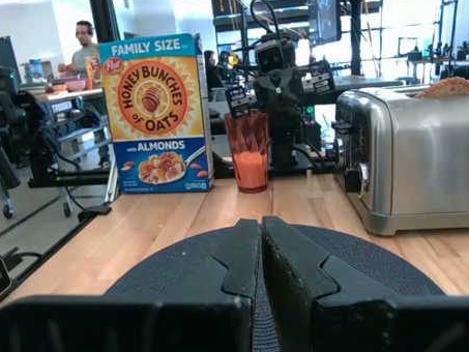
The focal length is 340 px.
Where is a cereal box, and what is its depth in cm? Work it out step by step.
Position in the image: (153, 67)
Edges: (149, 37), (165, 191)
Size in the image = √((165 − 149)² + (191 − 37)²) = 155 px
Actual size ≈ 31.1 cm
Distance = focal length × actual size ÷ size in the image = 340 × 31.1 ÷ 155 = 68.2 cm
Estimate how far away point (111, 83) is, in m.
0.678
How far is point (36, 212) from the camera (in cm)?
291.6
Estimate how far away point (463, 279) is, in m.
0.374
